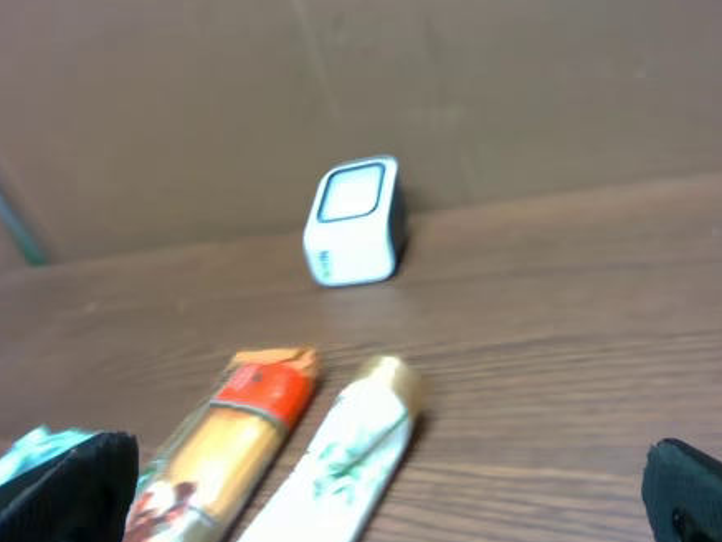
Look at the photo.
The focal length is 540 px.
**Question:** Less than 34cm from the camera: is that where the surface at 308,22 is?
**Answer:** no

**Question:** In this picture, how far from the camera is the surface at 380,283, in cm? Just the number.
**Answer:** 53.8

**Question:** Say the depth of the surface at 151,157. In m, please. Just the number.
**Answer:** 0.788

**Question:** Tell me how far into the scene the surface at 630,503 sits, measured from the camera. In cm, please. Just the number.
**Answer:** 26.1

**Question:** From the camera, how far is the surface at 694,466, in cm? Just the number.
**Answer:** 7.8

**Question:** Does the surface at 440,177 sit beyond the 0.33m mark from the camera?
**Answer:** yes

